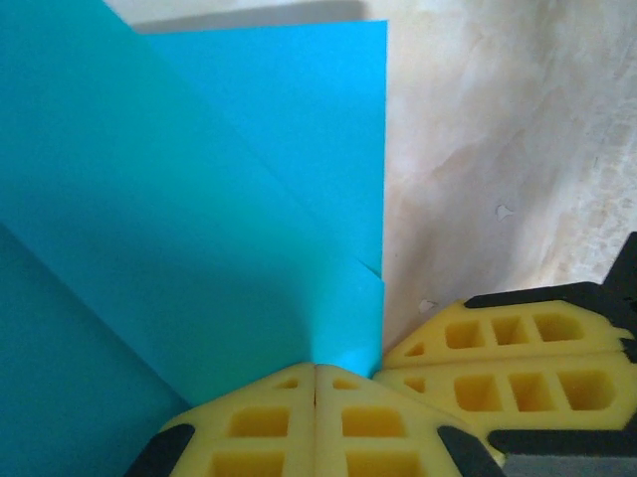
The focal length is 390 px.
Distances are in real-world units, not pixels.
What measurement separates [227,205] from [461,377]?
0.077 m

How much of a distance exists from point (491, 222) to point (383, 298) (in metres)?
0.066

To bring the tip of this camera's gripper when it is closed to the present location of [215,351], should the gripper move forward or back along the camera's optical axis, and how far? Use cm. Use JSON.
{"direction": "back", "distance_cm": 2.4}

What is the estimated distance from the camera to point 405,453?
0.059 m

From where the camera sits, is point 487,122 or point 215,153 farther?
point 487,122

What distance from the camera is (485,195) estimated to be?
0.134 m

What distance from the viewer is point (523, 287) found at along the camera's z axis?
0.191 meters

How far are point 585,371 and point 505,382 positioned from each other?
18 millimetres

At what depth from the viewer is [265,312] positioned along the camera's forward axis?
0.075m

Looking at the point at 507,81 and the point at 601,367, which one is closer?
the point at 601,367

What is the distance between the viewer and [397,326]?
0.120 m

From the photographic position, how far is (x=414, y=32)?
87mm

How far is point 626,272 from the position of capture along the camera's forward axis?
12.2cm

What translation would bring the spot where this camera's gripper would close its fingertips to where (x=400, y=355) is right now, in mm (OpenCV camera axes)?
(25, -1, 21)

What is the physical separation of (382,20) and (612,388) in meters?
0.093

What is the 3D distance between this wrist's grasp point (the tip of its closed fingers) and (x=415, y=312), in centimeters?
4.6

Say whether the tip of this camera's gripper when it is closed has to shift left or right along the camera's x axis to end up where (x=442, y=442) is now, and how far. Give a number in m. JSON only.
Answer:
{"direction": "right", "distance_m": 0.019}

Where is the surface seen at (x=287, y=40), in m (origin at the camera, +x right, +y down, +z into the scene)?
(-0.004, -0.032, 0.062)

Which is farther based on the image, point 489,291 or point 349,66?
point 489,291

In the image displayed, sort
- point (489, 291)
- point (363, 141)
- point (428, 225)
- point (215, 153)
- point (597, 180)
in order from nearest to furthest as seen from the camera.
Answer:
point (215, 153)
point (363, 141)
point (428, 225)
point (489, 291)
point (597, 180)

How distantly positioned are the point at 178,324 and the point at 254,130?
34 millimetres

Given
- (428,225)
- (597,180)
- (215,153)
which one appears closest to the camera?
(215,153)

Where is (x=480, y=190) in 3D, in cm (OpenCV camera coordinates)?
(5.6, -1.7, 13.1)

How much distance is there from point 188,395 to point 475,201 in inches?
4.18

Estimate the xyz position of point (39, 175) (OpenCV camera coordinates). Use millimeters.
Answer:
(-32, -8, 45)

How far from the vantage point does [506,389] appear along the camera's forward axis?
0.095m

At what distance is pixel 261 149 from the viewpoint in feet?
0.212
